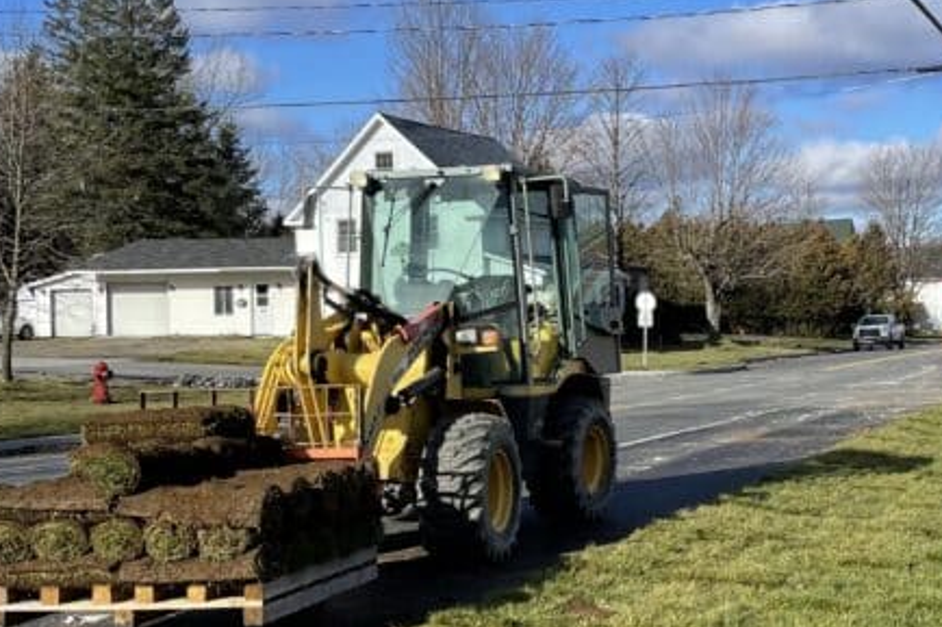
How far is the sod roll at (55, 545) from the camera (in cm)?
674.2
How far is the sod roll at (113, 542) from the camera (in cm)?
668.8
